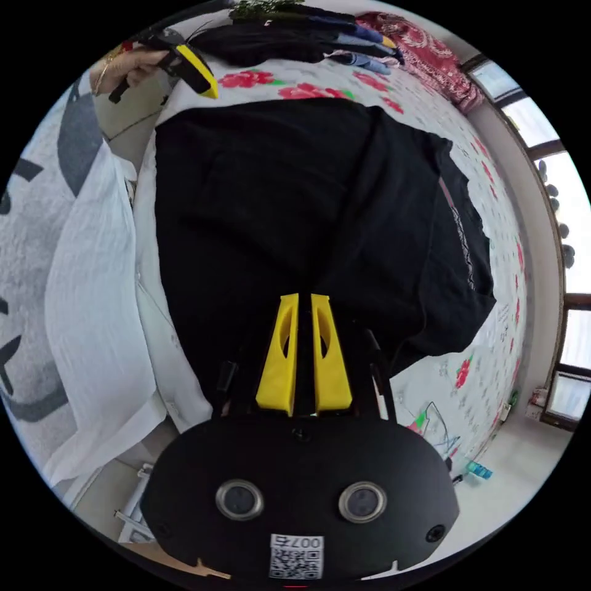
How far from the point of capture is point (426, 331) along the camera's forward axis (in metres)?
0.199

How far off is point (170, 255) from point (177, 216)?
0.042m

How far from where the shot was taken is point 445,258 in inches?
8.38

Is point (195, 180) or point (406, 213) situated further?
point (406, 213)

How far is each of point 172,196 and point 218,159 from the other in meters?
0.066

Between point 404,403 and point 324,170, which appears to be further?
point 404,403

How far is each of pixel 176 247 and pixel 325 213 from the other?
0.159m

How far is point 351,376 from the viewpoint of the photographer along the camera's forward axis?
0.222 feet

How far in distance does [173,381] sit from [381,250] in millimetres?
285

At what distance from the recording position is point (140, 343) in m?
0.145

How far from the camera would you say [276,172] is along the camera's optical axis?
15.7cm

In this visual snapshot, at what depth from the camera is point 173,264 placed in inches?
5.91

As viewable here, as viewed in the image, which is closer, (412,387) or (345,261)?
(345,261)

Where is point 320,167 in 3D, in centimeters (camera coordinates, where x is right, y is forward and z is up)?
(3.2, 16.6, 15.7)

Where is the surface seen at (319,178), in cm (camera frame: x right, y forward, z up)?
(3.0, 16.6, 13.9)

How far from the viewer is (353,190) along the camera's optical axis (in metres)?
0.173

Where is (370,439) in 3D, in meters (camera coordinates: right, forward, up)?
(0.024, 0.040, -0.043)

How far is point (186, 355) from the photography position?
0.160 metres

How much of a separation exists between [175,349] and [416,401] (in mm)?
375

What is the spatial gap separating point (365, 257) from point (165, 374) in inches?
10.44

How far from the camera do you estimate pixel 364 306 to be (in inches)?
7.11
